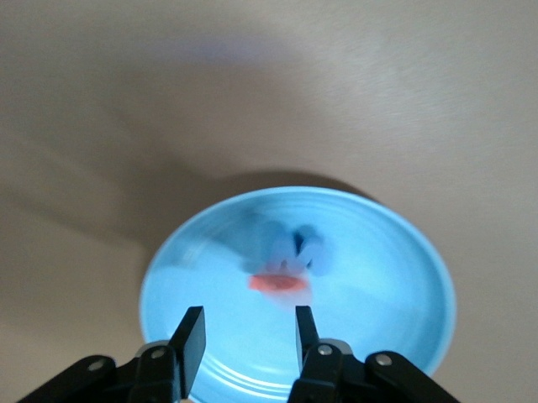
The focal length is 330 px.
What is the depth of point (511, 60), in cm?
16.6
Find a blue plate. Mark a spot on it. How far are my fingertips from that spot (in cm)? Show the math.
Where the fingertips would meet: at (249, 321), depth: about 16.4 cm
Blue plate: at (267, 251), depth: about 20.3 cm
Ahead = object depth - fingertip depth = 20.3 - 16.4 = 3.9 cm
Right of the fingertips: about 0.9 cm
Down from the fingertips: about -2.9 cm
Straight-line distance = sqrt(ahead^2 + right^2 + down^2) = sqrt(3.9^2 + 0.9^2 + (-2.9)^2) = 4.9 cm
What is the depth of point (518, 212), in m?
0.197
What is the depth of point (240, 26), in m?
0.164
